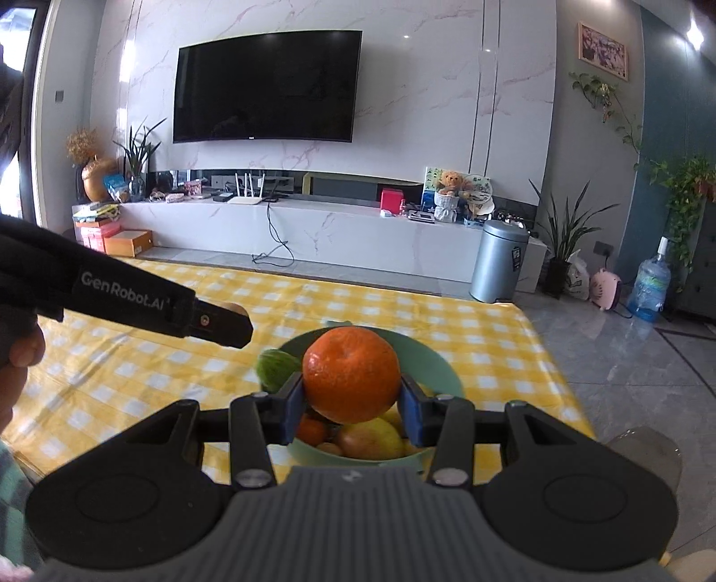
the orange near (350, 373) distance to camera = 0.13 meters
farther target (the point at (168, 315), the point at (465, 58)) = The point at (465, 58)
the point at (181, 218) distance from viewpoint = 1.91 meters
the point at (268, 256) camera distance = 1.95 meters
